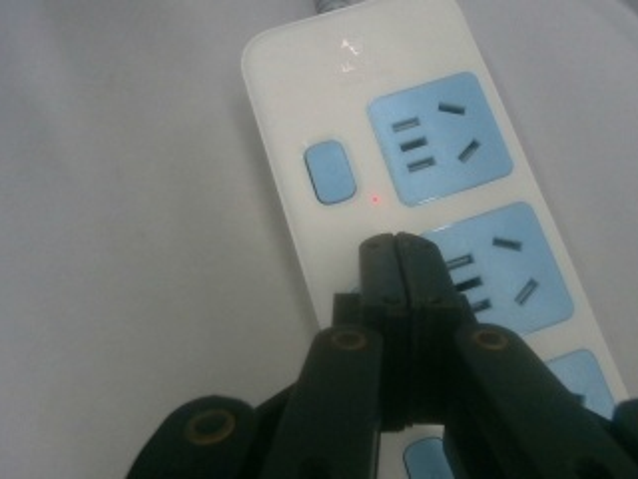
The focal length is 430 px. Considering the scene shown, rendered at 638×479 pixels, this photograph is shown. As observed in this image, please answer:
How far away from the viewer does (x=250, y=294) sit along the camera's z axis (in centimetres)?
14.7

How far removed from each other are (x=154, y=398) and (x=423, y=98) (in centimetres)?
12.5

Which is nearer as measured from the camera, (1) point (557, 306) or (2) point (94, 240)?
(1) point (557, 306)

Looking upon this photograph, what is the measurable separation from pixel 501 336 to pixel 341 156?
0.231ft

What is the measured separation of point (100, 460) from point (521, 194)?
0.15m

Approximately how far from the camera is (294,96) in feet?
0.42

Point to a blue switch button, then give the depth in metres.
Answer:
(329, 174), 0.122 metres

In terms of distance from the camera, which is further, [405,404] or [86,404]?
[86,404]

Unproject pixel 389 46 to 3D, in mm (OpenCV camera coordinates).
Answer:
(21, -58, 128)

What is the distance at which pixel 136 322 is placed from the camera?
14.8 cm

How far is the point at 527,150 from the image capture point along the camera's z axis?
14.8 centimetres

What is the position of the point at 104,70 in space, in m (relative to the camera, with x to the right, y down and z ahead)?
(-0.079, -0.062, 0.166)

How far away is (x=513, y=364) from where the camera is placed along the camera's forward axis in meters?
0.06

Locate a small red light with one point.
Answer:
[373, 198]

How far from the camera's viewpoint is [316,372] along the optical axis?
0.06m

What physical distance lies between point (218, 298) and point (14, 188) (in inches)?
3.24

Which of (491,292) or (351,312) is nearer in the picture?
(351,312)

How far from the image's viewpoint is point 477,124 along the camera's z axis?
121 millimetres

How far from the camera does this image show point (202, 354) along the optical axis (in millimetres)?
144

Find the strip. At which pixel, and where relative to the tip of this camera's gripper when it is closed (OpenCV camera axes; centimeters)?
(333,120), offset (-1.4, -4.1, 1.4)
